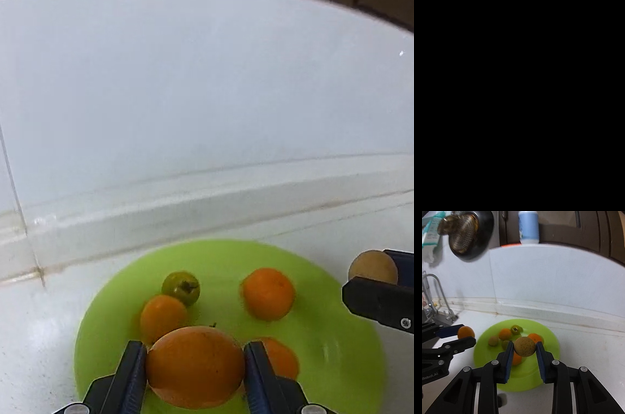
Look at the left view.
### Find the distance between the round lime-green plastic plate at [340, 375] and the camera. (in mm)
198

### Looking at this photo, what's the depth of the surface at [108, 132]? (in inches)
10.5

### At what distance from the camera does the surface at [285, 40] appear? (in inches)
11.3

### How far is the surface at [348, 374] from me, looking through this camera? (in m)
0.197

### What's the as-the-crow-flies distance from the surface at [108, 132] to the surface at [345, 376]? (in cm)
26.1

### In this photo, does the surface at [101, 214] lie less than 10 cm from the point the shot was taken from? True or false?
false

